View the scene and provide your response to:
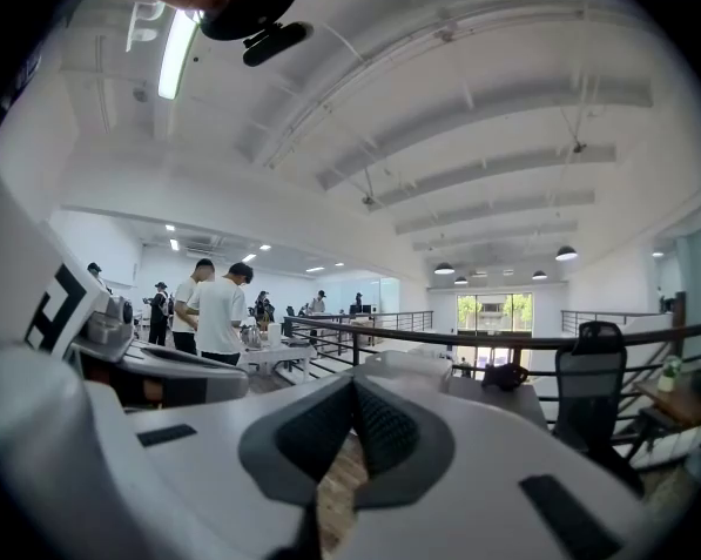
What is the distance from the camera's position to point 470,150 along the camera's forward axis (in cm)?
220.5

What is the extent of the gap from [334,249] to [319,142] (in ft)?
6.21

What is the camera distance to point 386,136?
2.17m

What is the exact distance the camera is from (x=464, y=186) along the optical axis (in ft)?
10.05

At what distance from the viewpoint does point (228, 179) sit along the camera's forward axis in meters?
2.08

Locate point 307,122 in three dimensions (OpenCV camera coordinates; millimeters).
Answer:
(-536, -1915, 1720)

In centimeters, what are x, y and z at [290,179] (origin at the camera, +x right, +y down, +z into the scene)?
(-102.1, -172.1, 271.3)

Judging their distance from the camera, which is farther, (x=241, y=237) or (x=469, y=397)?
(x=241, y=237)

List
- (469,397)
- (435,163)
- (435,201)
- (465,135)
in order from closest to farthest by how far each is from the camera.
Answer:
(469,397) → (465,135) → (435,163) → (435,201)

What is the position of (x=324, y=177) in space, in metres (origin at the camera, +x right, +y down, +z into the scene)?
(-0.500, -1.958, 3.115)

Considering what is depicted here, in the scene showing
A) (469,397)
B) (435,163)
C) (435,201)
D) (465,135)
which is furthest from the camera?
(435,201)

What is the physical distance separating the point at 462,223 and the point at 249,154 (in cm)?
507.5

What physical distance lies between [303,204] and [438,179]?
2687mm

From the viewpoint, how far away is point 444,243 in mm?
5290

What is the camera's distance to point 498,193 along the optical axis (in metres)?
3.00

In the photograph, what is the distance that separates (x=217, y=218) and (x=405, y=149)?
283.0 centimetres

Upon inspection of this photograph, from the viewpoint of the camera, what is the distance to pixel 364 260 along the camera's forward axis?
13.500 feet

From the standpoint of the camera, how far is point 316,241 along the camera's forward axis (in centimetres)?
317.1

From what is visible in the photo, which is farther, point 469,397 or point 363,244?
point 363,244

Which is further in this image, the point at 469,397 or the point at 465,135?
the point at 465,135

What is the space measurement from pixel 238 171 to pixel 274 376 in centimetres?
316.3

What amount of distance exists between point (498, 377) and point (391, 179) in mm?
3564

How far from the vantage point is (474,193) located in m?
3.21
